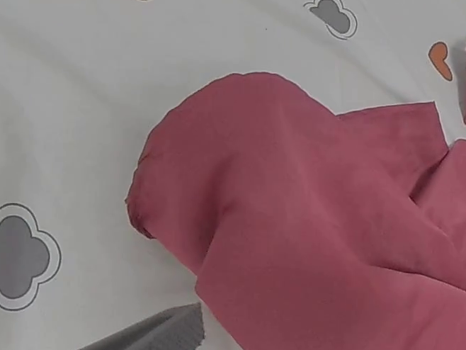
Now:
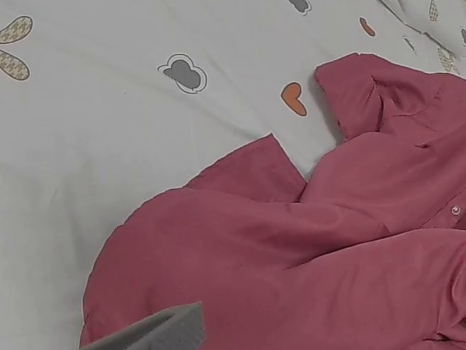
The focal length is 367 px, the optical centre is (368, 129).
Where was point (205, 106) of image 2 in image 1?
[354, 56]
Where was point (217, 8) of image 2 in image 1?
out of view
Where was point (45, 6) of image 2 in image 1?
out of view
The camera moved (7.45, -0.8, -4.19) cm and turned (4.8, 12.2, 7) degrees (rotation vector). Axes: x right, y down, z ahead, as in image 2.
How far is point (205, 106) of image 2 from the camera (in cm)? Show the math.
Same point in image 1: (354, 56)
Lens distortion: too large to triangulate
Depth ~ 33.1 cm
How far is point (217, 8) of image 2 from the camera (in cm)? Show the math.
Same point in image 1: out of view, so can't triangulate
Depth ~ 39.1 cm
